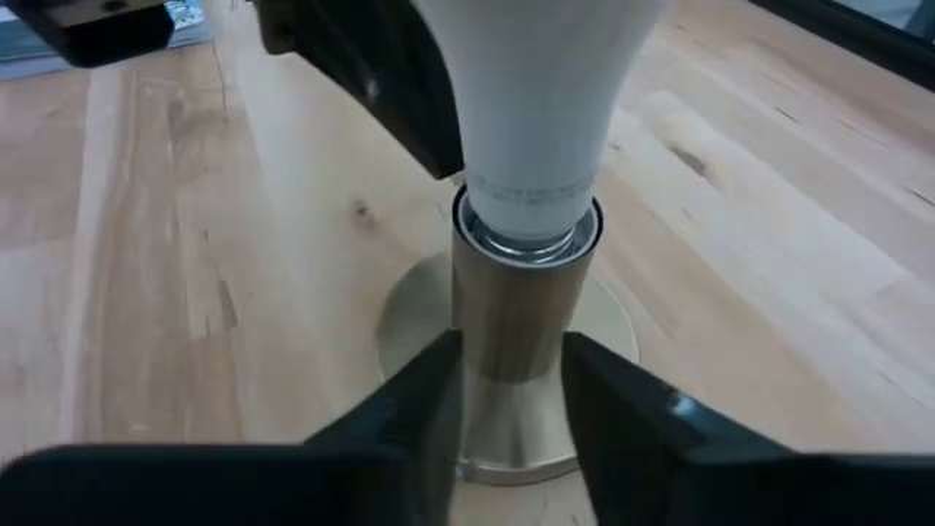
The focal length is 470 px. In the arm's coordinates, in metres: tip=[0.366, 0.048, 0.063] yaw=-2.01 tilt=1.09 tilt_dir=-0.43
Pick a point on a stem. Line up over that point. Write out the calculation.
Stem: pixel (519, 322)
Where the gripper would land: (506, 446)
Error right in the image: about 0.004 m
Error up in the image: about 0.020 m
Image right, in the arm's axes = (cos(yaw), sin(yaw)) = (cos(-2.01), sin(-2.01)) = (-0.425, -0.905)
Image up, in the arm's axes = (-sin(yaw), cos(yaw)) = (0.905, -0.425)
Move = error right * image right + error up * image up = 0.004 * (-0.425, -0.905) + 0.020 * (0.905, -0.425) = (0.016, -0.012) m
New position = tip + move = (0.366, 0.048) + (0.016, -0.012) = (0.382, 0.036) m
Distance to move = sqrt(0.016^2 + (-0.012)^2) = 0.02000 m
Lined up before moving (within 0.02 m)? 0.02000 >= 0.02, so no
